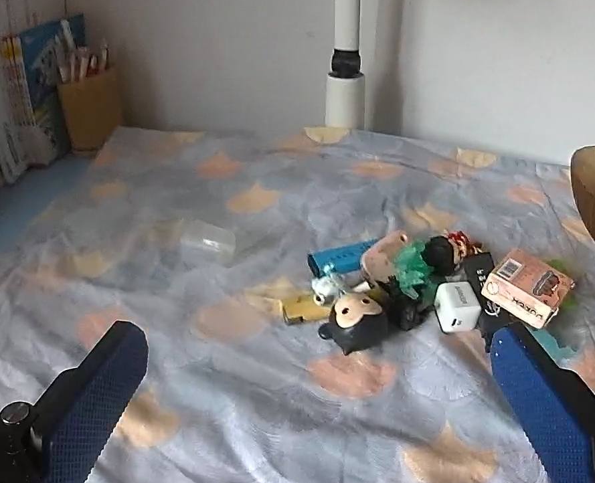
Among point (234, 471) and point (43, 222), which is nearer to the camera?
point (234, 471)

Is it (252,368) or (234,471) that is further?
(252,368)

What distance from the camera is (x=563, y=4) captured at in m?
0.376

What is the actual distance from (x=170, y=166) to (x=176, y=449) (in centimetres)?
37.2

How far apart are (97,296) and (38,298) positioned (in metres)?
0.061

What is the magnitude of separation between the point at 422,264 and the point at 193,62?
440 millimetres

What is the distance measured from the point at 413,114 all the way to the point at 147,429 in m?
0.485

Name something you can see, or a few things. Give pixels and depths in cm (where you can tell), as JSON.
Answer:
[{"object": "patterned cloth", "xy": [254, 429], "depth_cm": 22.9}, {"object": "pencil holder", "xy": [90, 108], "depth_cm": 51.8}, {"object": "blue bar", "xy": [338, 259], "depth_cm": 34.5}, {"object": "white charger cube", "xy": [456, 307], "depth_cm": 27.2}, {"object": "pink card box", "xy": [527, 287], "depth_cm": 25.4}, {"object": "clear small box", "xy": [207, 242]}]

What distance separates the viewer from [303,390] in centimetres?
25.3

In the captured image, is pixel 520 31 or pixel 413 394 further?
pixel 520 31

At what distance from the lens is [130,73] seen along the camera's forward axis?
1.863 feet

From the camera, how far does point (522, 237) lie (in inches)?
14.58

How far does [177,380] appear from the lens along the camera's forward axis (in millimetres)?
257

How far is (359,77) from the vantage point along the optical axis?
437 mm

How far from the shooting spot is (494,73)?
0.460 meters

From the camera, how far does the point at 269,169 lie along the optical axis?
1.519 feet

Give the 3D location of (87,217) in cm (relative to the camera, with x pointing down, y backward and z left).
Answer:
(-2.3, -41.8, 23.6)

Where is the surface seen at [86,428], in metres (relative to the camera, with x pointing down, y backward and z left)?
(0.041, -0.073, 0.045)
